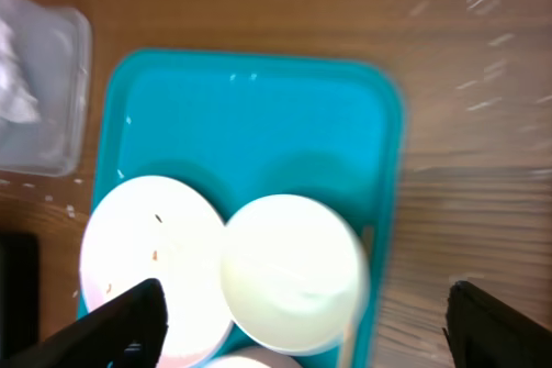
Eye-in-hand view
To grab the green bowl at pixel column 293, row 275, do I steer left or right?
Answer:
Left.
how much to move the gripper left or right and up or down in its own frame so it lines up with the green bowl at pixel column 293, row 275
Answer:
Left by 11 millimeters, down by 130 millimeters.
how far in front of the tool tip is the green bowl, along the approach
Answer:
158 millimeters.
